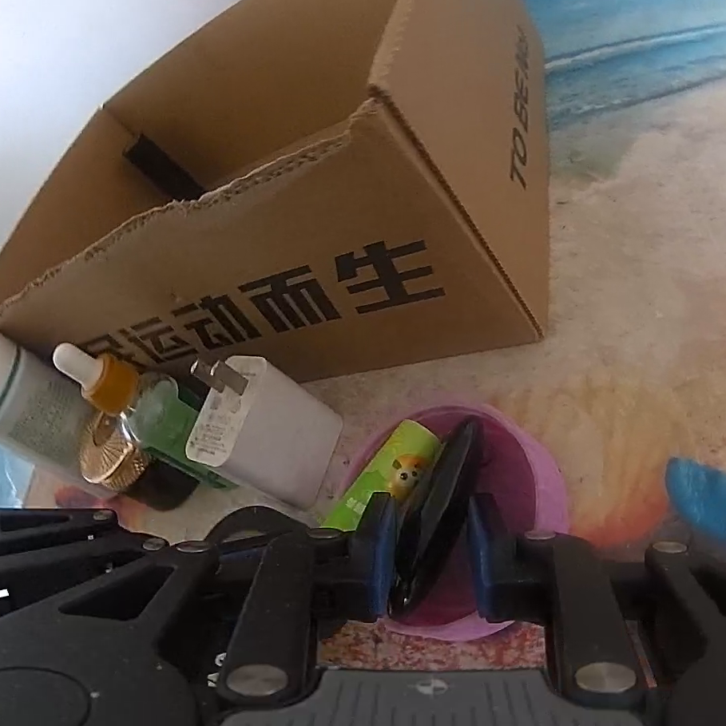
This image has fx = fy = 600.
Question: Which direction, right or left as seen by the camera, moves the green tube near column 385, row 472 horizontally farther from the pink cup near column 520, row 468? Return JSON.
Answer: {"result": "left"}

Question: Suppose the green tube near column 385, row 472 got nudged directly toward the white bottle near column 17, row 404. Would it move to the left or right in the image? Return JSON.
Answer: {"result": "left"}

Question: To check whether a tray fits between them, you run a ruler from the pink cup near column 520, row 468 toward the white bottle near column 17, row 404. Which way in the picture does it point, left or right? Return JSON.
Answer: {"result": "left"}

